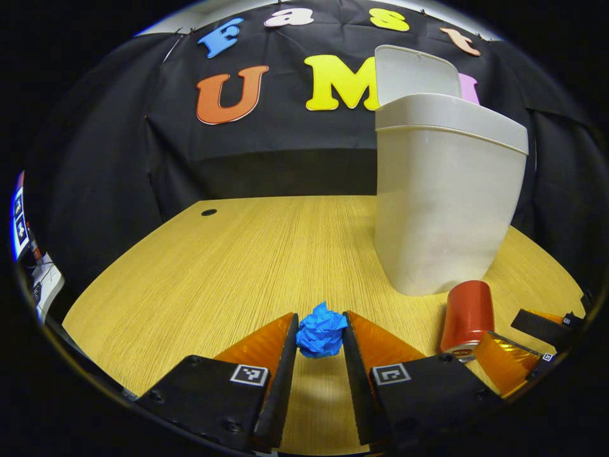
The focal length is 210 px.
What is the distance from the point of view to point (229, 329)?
0.688 feet

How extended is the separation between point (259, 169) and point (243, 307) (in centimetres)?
53.3

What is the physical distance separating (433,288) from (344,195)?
49.5 cm

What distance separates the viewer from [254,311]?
23.8 cm

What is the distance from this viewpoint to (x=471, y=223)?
0.17 meters

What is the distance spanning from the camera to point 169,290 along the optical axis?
267mm

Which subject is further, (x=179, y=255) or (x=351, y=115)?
(x=351, y=115)

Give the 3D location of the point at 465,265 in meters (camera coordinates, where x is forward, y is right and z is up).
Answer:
(0.200, 0.209, -0.054)

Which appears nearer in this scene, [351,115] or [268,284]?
[268,284]

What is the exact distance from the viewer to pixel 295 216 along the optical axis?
51.7cm

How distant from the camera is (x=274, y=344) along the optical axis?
98 millimetres

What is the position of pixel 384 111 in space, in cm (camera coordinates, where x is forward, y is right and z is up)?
(21.4, 10.2, 18.0)

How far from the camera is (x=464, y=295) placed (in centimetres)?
16.3

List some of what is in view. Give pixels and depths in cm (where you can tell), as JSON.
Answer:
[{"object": "blue crumpled paper", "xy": [321, 333], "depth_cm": 11.4}, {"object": "bin", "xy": [445, 190], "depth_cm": 15.8}, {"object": "can", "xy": [467, 314], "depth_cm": 13.7}, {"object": "wooden table", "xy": [248, 254], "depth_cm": 36.5}, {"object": "screen", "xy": [20, 216]}]

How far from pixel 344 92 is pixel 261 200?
509mm

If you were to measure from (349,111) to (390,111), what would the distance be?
46.1cm

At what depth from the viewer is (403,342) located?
0.09 meters

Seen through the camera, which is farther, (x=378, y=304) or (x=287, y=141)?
(x=287, y=141)
